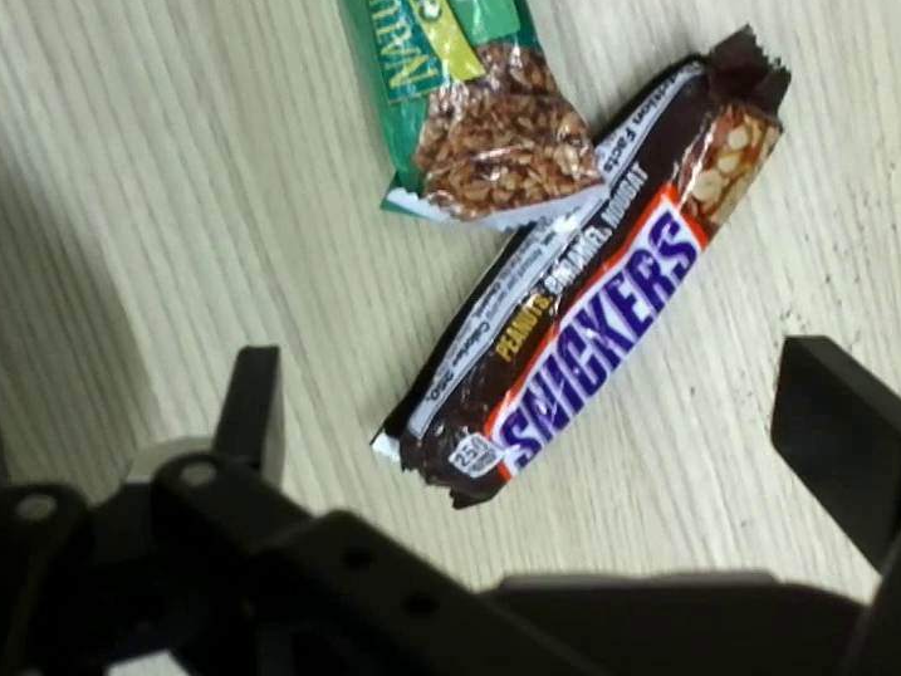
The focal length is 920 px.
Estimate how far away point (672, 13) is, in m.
0.23
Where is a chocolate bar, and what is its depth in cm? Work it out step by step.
Pixel: (581, 282)
Edges: (428, 483), (759, 46)
Span in the image = sqrt((759 - 428)^2 + (483 - 46)^2) = 548 px
Real span ≈ 13.3 cm
Depth = focal length * real span / span in the image = 920 * 13.3 / 548 = 22.3 cm
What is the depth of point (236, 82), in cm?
24.3
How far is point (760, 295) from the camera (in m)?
0.25
